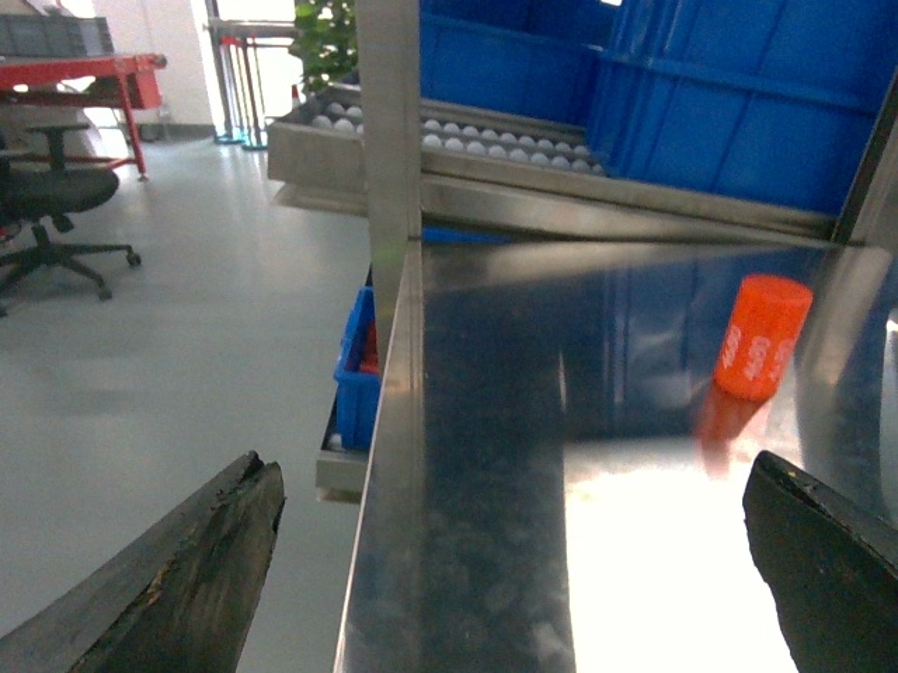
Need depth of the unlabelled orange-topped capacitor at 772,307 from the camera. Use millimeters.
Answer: Around 392 mm.
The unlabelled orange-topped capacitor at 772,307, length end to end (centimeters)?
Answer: close to 9.3 cm
